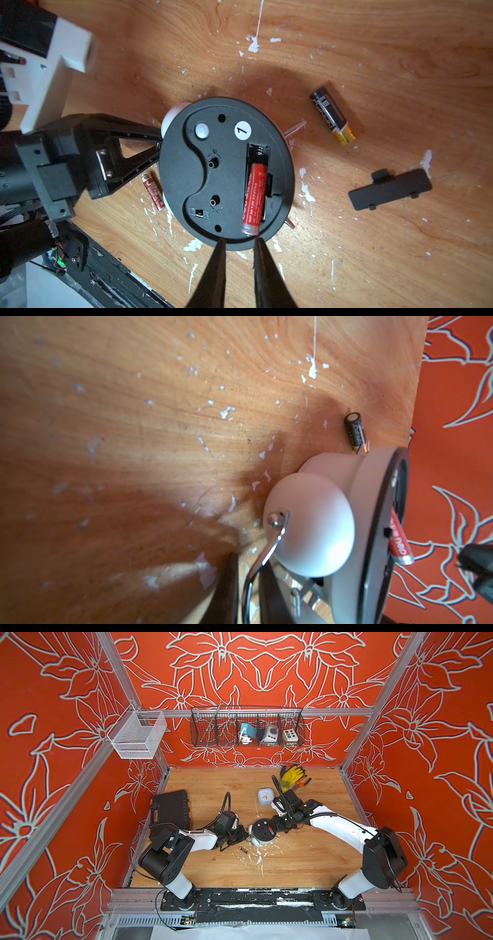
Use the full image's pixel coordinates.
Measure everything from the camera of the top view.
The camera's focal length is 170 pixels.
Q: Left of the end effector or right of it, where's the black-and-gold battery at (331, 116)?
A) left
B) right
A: B)
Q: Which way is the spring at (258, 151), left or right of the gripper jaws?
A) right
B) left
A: A)
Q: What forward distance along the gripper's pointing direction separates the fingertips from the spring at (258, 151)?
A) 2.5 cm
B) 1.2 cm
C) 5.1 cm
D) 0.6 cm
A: C)
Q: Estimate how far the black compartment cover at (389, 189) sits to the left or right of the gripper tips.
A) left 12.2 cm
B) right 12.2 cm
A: B)
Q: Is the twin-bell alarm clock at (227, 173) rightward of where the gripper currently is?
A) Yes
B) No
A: B)
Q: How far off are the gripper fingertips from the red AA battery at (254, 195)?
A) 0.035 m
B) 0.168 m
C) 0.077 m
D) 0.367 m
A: A)
